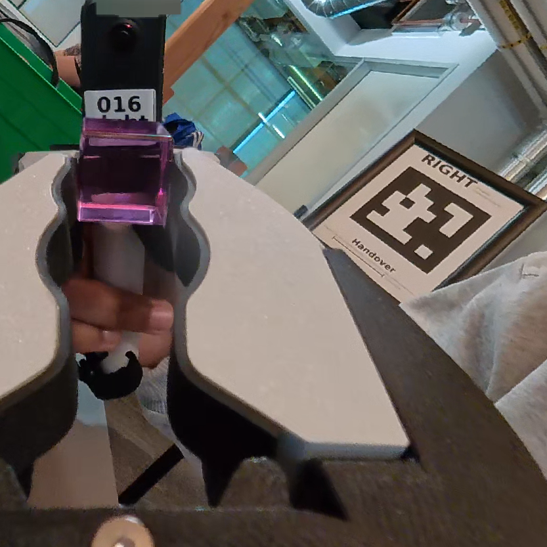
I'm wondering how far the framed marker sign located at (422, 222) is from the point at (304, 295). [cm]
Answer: Estimated: 90.9 cm.
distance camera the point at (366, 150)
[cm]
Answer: 344.1 cm.
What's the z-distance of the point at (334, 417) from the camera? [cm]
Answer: Somewhere near 7.3 cm.
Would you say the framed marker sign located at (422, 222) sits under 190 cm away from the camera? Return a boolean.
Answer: True
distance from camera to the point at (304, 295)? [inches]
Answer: Approximately 3.5 in.
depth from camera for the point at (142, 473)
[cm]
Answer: About 99.6 cm.
